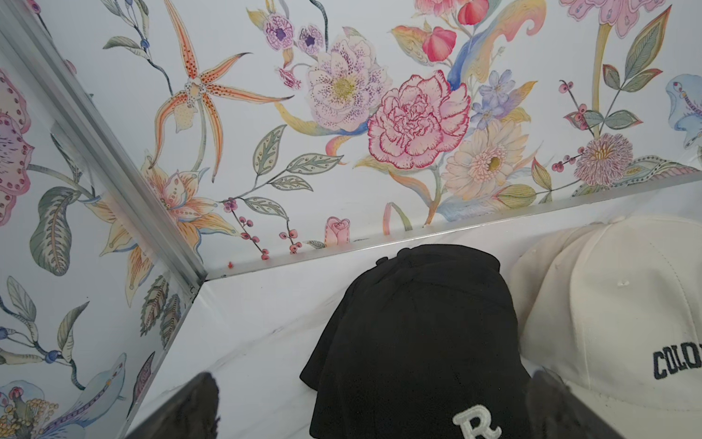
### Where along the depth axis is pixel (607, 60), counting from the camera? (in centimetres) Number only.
40.5

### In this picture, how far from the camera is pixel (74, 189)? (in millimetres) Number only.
444

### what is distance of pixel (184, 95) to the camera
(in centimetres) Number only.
44.8

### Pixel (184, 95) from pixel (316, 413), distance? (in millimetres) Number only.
409

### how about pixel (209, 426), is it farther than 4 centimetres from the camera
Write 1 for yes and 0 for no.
1

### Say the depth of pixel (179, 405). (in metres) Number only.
0.084

